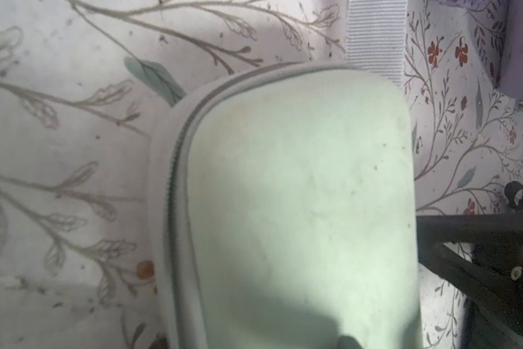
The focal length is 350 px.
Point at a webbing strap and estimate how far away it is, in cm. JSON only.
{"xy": [376, 12], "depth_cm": 14.3}
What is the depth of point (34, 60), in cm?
8.3
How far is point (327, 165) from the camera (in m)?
0.09
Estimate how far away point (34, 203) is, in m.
0.08
